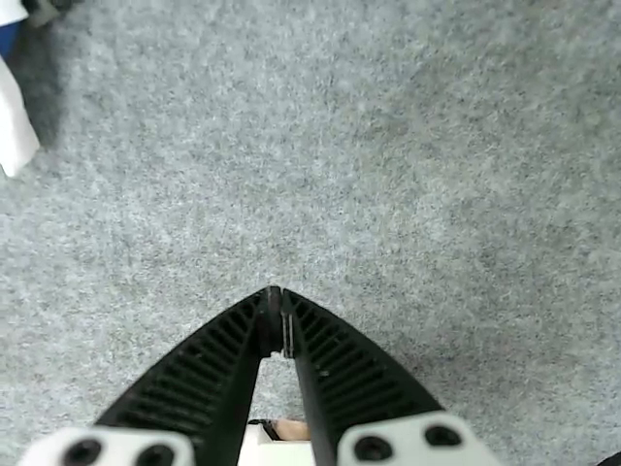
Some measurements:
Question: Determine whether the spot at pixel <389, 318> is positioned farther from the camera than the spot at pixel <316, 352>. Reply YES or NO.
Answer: YES

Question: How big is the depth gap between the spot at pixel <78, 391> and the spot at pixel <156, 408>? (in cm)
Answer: 15.2 cm

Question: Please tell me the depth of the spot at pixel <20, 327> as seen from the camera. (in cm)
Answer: 21.8 cm

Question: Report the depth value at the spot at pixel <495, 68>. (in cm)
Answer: 16.2 cm

